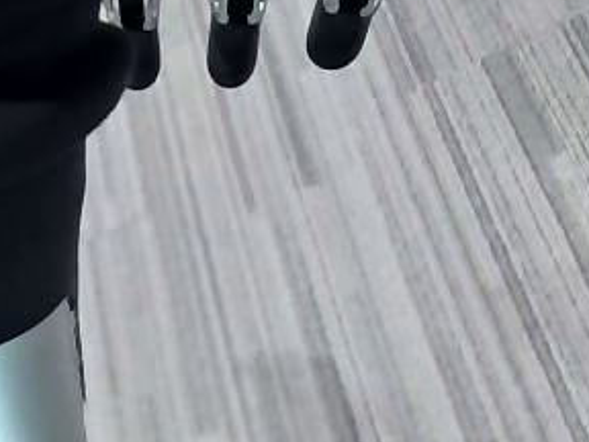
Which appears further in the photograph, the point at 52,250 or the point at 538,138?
the point at 538,138

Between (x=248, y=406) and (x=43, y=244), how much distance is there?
25.30 inches

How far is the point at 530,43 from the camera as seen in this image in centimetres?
69.1

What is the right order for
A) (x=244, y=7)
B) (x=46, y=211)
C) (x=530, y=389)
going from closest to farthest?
(x=46, y=211), (x=244, y=7), (x=530, y=389)

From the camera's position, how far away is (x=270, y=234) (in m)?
0.716

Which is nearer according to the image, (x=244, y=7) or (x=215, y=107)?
(x=244, y=7)

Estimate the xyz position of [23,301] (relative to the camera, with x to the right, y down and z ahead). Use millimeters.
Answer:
(-28, 8, 60)

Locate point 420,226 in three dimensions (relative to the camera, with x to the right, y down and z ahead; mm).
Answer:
(121, 5, 671)

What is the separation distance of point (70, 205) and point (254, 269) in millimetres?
651

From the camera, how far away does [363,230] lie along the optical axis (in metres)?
0.687

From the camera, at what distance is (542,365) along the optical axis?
609mm

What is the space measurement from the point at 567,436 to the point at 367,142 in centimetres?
32.6

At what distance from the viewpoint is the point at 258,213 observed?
0.728 meters

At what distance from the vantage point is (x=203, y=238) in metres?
0.742

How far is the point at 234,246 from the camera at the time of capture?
726 millimetres

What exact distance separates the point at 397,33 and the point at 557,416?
411 mm

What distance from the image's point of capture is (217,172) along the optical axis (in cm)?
76.1

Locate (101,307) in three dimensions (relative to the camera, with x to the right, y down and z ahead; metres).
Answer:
(-0.244, 0.113, 0.767)

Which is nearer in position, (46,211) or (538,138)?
(46,211)

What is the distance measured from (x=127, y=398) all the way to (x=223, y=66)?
0.616m

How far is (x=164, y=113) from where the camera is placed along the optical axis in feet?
2.658

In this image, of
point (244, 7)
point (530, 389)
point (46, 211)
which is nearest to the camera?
point (46, 211)

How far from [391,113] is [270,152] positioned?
0.136 m
